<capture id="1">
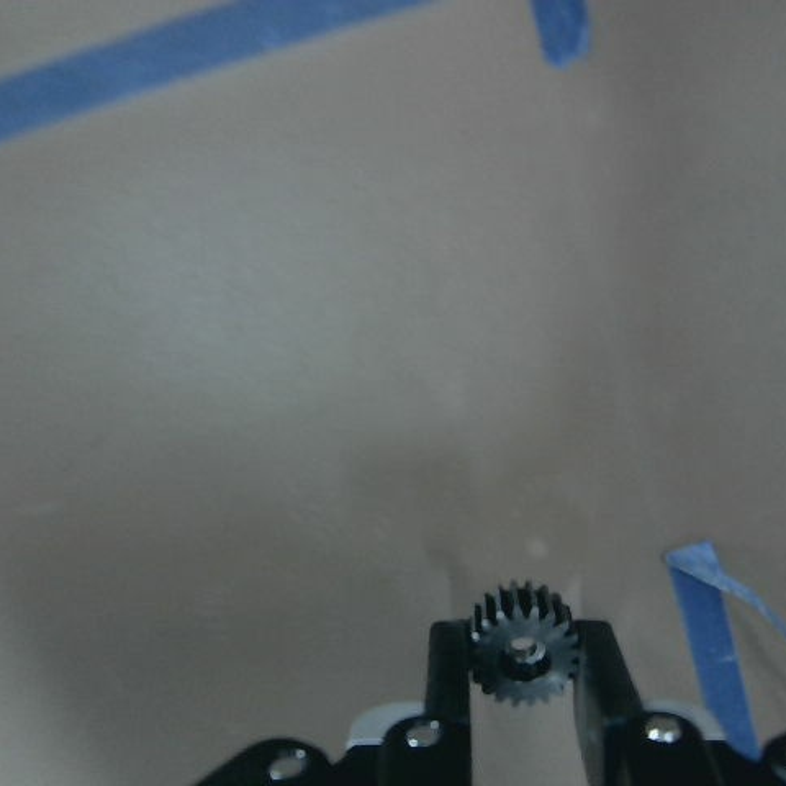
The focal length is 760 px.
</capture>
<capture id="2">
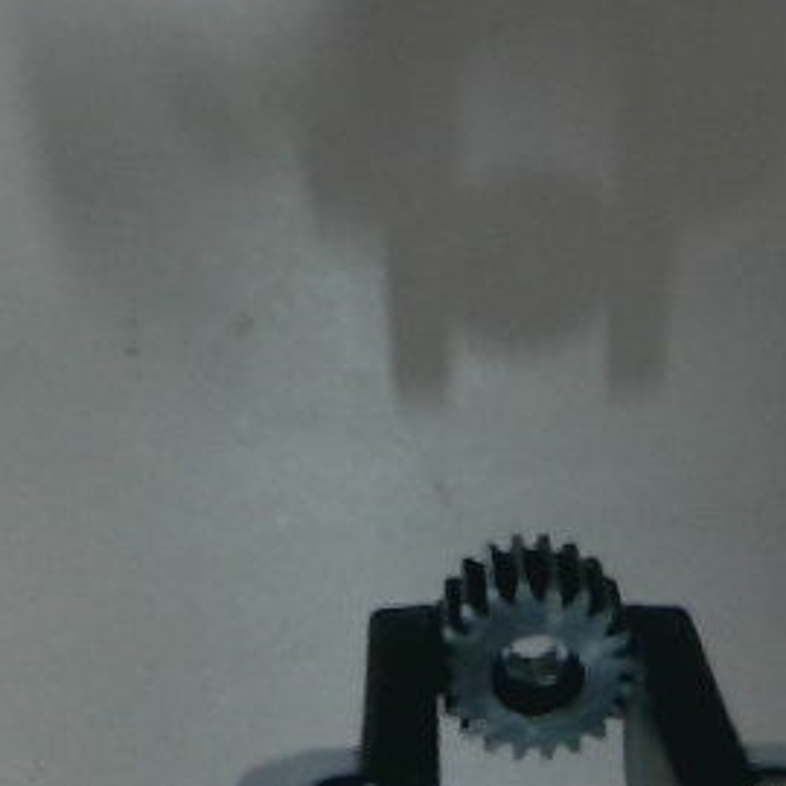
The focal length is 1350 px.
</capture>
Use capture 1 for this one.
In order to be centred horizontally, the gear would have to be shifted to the left.
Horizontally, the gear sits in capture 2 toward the right.
